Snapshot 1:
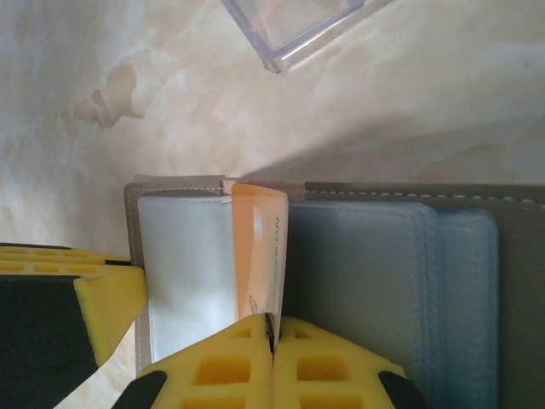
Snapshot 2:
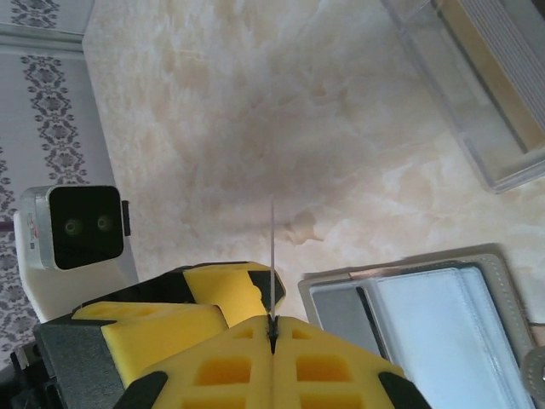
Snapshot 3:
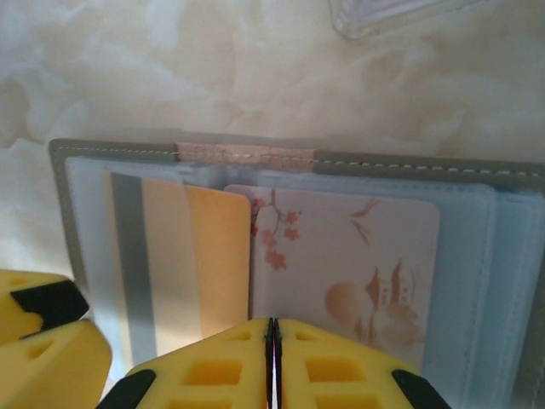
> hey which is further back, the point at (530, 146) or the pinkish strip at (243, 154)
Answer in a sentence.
Between the point at (530, 146) and the pinkish strip at (243, 154), the object deeper in the scene is the pinkish strip at (243, 154).
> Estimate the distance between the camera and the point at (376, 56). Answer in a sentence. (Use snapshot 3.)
The point at (376, 56) appears at a camera distance of 0.075 m.
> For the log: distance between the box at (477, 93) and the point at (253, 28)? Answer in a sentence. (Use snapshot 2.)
The segment joining the box at (477, 93) and the point at (253, 28) has a length of 0.190 m.
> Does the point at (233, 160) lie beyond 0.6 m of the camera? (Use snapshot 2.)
No
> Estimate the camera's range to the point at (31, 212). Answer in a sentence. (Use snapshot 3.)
The image puts the point at (31, 212) at a depth of 0.153 m.
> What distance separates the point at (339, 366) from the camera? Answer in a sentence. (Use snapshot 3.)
The range from the camera to the point at (339, 366) is 0.070 m.
